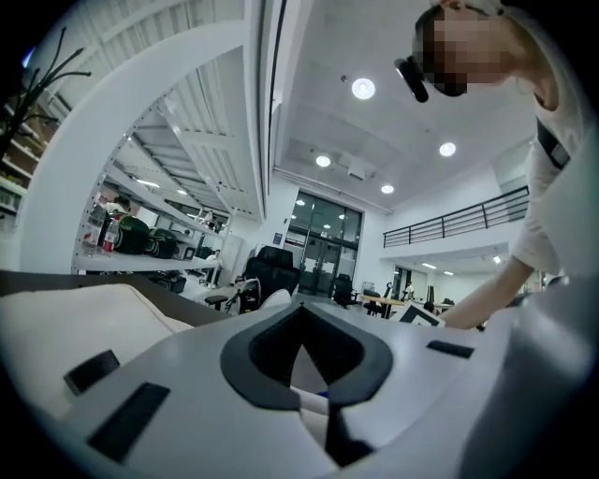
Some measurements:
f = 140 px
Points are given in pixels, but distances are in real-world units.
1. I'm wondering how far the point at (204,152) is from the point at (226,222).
3.58 meters
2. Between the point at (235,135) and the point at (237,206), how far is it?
3.65 meters
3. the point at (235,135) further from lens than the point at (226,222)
Nope
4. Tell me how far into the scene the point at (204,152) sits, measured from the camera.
2.26 meters
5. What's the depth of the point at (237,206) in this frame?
4.87 meters
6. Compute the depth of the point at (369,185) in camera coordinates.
6.18 meters
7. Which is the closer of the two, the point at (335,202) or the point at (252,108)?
The point at (252,108)
